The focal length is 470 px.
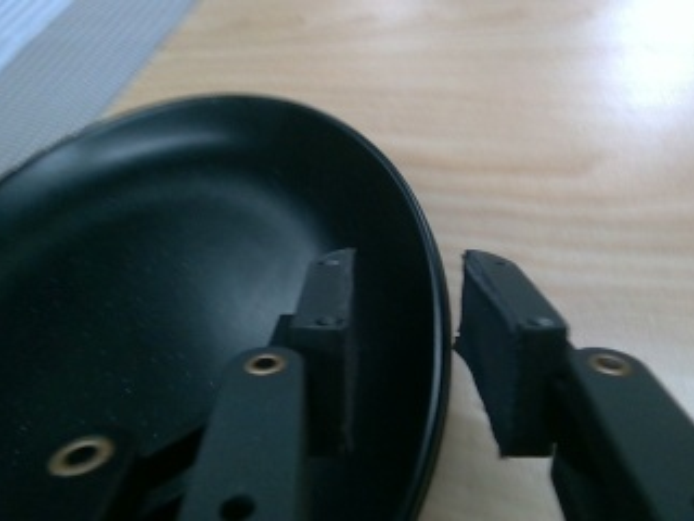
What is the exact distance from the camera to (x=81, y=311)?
0.634 ft

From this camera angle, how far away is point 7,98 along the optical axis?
0.355 metres

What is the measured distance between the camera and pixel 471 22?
0.250 m

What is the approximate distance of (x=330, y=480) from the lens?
11.1cm

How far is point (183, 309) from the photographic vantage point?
0.596 ft

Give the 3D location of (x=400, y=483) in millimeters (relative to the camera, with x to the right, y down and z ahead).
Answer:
(11, 45, 95)

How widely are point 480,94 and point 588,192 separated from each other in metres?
0.074

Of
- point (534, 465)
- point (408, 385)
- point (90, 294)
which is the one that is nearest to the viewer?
point (408, 385)

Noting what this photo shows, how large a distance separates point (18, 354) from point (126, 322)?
0.045m

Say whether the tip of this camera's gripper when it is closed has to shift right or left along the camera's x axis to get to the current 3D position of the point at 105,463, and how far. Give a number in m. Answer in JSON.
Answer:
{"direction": "left", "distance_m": 0.042}

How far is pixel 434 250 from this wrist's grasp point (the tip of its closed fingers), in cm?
1.8

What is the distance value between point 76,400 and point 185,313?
4.9 cm

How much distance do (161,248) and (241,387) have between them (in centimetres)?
14.6

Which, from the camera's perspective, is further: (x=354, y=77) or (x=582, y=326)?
(x=354, y=77)

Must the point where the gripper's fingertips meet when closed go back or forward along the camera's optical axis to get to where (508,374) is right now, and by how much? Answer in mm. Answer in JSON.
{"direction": "back", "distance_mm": 37}

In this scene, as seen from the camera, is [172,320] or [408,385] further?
[172,320]

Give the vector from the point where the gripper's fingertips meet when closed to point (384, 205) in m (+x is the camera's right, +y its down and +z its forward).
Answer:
(-0.002, -0.025, 0.042)

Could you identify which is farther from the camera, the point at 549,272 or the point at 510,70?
the point at 510,70

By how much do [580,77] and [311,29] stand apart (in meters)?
0.164

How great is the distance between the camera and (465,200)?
0.189 metres

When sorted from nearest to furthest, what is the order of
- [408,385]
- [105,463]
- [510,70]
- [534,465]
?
1. [105,463]
2. [408,385]
3. [534,465]
4. [510,70]

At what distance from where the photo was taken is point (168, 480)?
62 mm

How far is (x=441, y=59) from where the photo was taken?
24.0cm

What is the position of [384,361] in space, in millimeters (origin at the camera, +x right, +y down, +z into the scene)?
(10, 27, 125)

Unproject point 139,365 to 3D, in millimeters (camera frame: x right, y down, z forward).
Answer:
(-75, 38, 176)

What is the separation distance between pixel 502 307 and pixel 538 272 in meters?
0.095

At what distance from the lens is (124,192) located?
20.8cm
